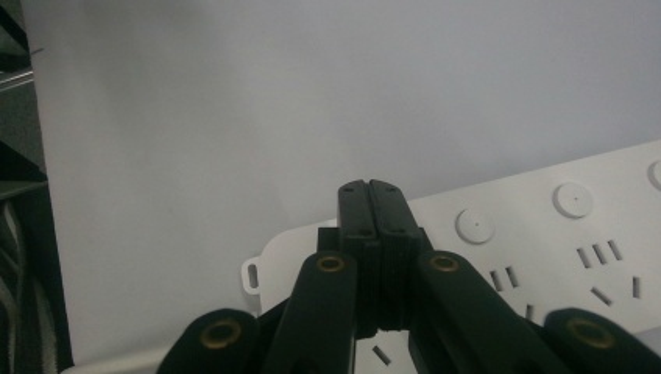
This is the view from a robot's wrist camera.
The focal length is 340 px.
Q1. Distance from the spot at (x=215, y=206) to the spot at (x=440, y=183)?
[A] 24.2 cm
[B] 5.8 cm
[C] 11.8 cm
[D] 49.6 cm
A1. C

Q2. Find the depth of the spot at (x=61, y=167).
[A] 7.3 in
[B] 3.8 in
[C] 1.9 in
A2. A

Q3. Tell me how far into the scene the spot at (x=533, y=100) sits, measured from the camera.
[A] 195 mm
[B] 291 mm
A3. A

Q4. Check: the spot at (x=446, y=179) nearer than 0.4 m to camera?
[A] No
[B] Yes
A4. B

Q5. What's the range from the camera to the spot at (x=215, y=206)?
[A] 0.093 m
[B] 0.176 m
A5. B

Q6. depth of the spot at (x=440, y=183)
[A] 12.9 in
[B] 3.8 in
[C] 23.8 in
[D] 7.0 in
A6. D

